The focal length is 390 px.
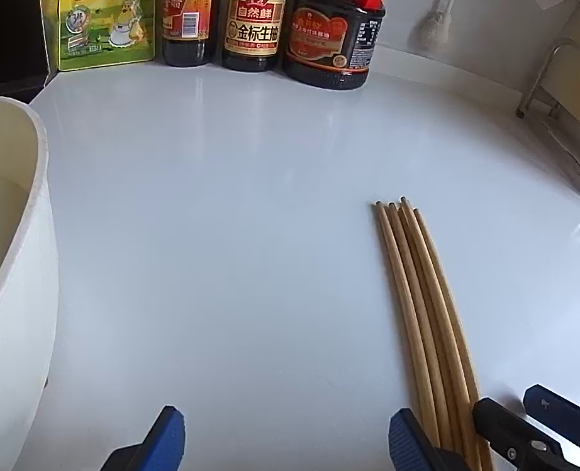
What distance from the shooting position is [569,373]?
0.196m

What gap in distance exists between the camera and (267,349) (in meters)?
0.178

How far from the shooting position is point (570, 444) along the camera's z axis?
158mm

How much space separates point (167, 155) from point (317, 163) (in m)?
0.114

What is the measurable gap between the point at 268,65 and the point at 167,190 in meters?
0.247

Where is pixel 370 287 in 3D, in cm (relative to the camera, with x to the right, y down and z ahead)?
(4.6, 2.9, 21.7)

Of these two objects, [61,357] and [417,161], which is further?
[417,161]

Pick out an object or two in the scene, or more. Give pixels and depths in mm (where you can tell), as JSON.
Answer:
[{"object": "yellow-green seasoning pouch", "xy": [102, 0]}, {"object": "white tub", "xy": [27, 284], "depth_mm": 108}]

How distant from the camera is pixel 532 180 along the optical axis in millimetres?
373

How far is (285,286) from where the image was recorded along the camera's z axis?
0.679 ft

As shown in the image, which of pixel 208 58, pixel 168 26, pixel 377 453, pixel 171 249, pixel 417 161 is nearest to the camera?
pixel 377 453

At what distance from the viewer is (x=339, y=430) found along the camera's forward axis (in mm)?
154

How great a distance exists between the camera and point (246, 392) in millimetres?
161

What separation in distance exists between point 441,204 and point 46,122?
36.2 cm

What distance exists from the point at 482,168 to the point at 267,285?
0.276 m

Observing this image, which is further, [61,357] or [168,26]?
[168,26]

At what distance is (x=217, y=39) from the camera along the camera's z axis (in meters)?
0.419

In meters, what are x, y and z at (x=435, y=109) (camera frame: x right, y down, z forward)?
(0.178, -0.165, 0.442)
